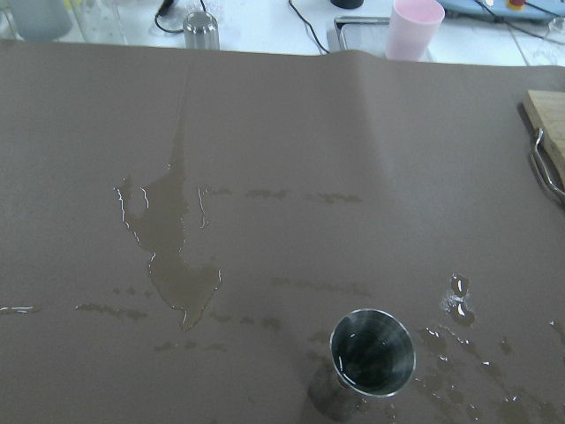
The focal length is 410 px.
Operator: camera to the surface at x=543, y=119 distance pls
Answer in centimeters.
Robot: 48.0 centimeters
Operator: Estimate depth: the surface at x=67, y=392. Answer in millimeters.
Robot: 309 millimeters
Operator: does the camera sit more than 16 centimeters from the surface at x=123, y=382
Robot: Yep
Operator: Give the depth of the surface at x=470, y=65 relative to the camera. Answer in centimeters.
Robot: 55.7 centimeters
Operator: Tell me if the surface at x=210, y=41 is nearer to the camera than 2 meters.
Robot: Yep
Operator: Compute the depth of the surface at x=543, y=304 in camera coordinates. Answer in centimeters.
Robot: 37.0 centimeters
